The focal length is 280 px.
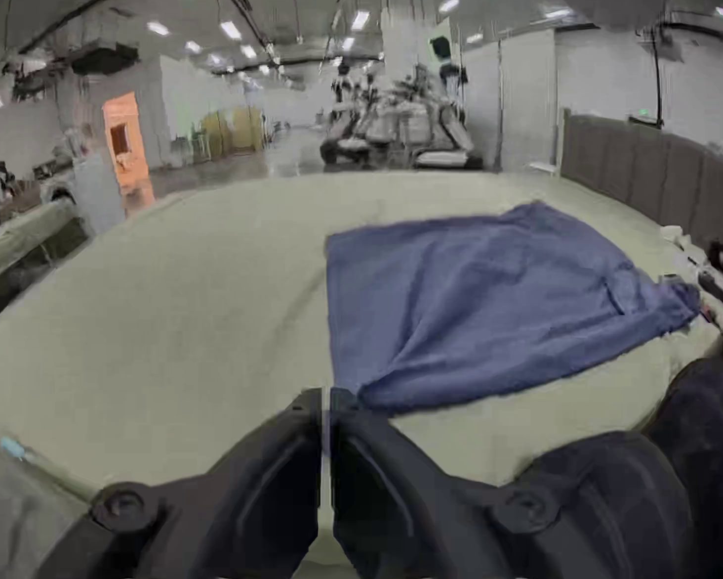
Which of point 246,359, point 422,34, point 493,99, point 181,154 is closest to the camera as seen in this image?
point 246,359

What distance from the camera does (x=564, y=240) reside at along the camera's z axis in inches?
19.54

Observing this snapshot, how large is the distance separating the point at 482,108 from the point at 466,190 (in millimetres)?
3469

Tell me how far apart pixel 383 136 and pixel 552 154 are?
123.26 inches

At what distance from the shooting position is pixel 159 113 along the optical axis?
4510mm

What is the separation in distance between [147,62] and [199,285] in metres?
7.76

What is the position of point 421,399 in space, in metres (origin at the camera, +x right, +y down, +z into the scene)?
(0.054, 0.097, 0.235)

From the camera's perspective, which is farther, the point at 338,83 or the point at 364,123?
the point at 364,123

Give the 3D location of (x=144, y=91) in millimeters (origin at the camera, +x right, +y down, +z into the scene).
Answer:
(-5009, -4678, 4087)

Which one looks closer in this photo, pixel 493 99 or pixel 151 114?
pixel 493 99

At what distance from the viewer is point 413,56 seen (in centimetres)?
445.5

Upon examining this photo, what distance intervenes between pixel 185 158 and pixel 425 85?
6245 millimetres

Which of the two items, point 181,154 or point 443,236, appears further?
point 181,154

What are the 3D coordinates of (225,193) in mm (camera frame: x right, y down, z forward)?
(-507, -362, 930)

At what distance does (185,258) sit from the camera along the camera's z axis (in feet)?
1.57

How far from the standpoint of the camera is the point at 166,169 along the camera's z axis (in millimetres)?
5303

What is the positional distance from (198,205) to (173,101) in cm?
699.5

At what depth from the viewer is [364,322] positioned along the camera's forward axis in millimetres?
325

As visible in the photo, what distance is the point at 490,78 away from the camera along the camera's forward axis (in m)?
2.76

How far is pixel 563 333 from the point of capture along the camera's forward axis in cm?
29.0

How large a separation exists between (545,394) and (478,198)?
65.8 centimetres

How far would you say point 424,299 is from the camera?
350mm

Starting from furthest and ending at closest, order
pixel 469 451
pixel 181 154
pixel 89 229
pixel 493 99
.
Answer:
pixel 181 154
pixel 493 99
pixel 89 229
pixel 469 451
